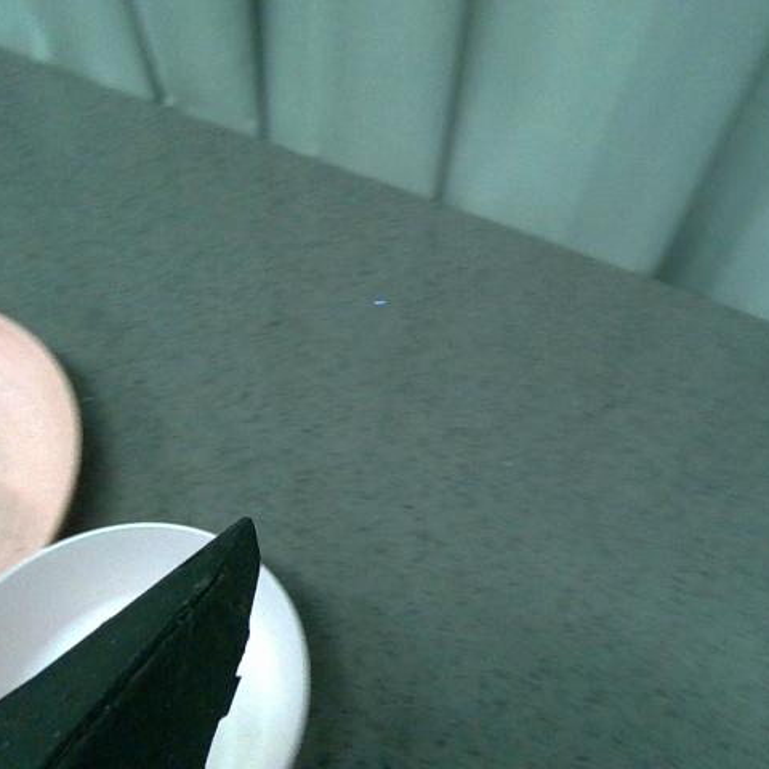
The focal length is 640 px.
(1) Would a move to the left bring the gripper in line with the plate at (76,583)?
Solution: yes
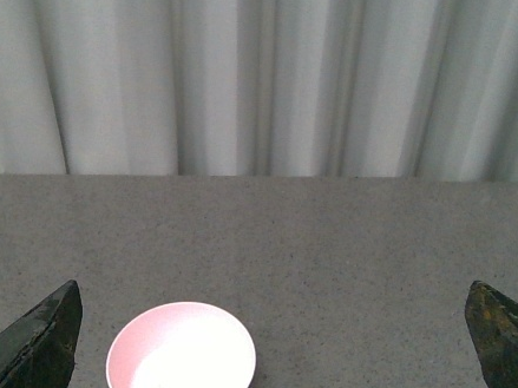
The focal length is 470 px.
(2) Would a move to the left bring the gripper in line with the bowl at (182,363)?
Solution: yes
